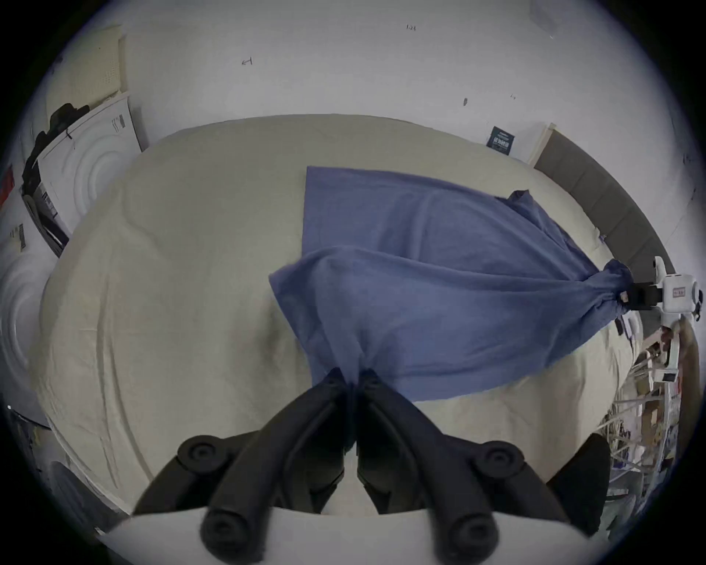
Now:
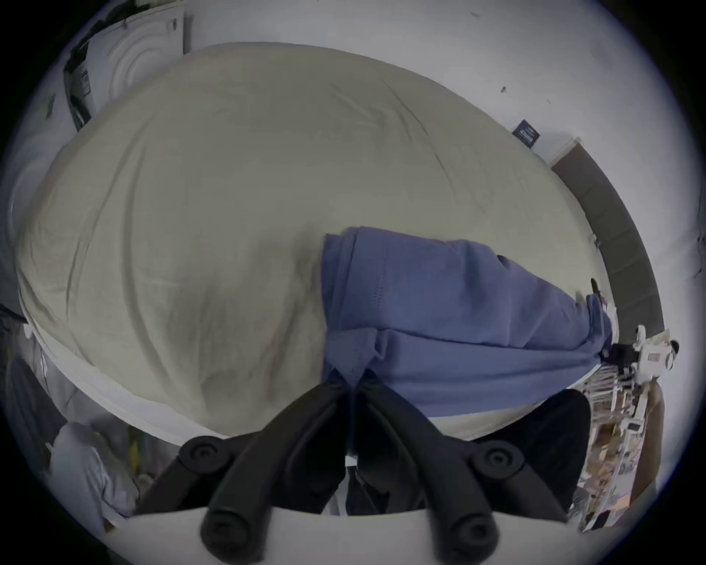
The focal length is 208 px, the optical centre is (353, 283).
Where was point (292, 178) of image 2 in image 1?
[247, 413]
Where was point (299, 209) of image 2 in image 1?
hidden
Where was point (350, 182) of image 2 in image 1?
hidden
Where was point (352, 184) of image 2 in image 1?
hidden
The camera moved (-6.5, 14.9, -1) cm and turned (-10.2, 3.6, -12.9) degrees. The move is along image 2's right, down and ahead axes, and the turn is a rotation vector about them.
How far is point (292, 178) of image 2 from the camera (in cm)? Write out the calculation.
In image 1: (247, 413)
Lens distortion: too large to triangulate
Depth ≈ 15.8 cm
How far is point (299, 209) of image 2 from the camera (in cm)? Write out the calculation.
In image 1: hidden, so can't triangulate
Depth ≈ 15.0 cm
